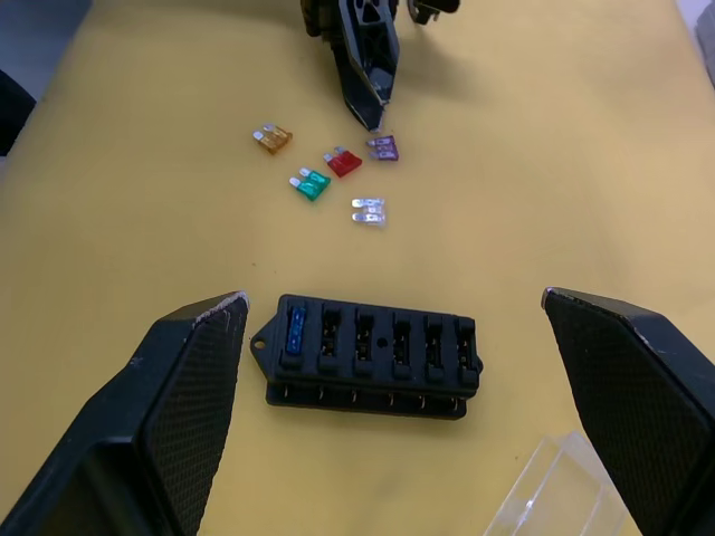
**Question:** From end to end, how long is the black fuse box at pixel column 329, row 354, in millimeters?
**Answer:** About 104 millimeters.

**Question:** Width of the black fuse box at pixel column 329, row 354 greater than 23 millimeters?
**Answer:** Yes.

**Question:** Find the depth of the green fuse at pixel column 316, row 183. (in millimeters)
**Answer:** About 249 millimeters.

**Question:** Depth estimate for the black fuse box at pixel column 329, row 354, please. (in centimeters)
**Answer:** About 18.5 centimeters.

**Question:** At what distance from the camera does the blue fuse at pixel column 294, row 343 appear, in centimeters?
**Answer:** About 18.1 centimeters.

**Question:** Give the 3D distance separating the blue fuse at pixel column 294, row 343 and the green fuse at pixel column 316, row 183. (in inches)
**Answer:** About 4.1 inches.

